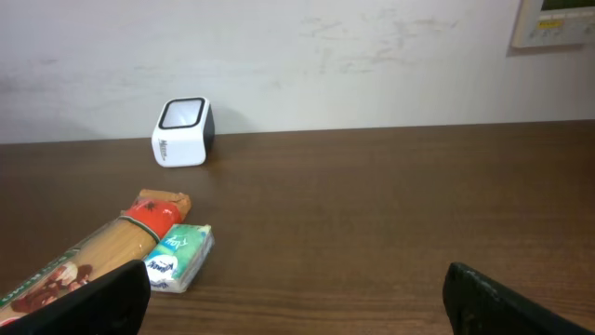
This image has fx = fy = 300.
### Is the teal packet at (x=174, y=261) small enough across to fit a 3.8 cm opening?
No.

